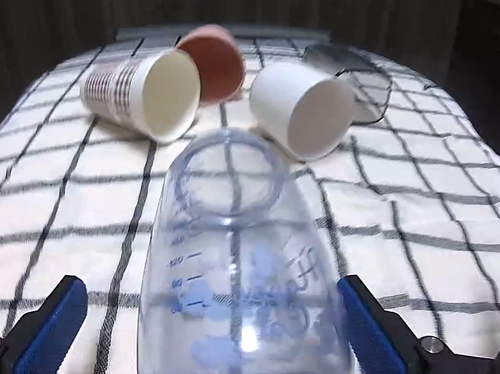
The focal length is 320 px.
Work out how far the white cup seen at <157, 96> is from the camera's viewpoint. 24 cm, roughly.
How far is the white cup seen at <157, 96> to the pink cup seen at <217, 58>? Around 8 cm.
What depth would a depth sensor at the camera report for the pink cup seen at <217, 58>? Its depth is about 28 cm.
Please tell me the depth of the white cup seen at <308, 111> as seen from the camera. 21 cm, roughly.
